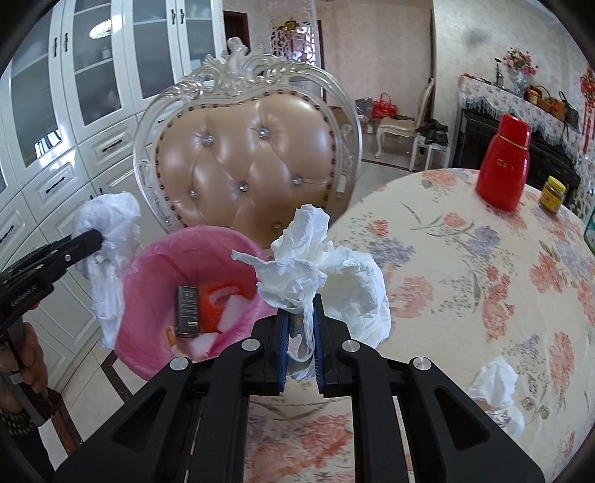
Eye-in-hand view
distance camera the desk seen at 483,282
Tell me briefly.
Answer: Roughly 26.3 cm from the viewpoint.
How far is the surface at 191,286 from where the picture was taken? Tell me briefly.
Answer: About 39.4 cm from the camera.
what depth is the surface at 337,276 at
Answer in a sentence.
Answer: I'd say 11.5 cm.
